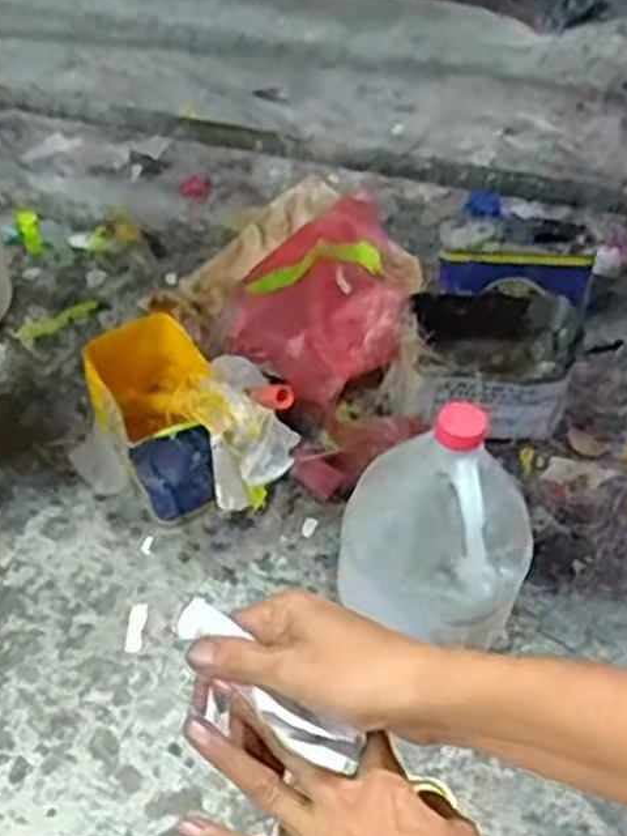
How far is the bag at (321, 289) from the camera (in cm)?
108.3
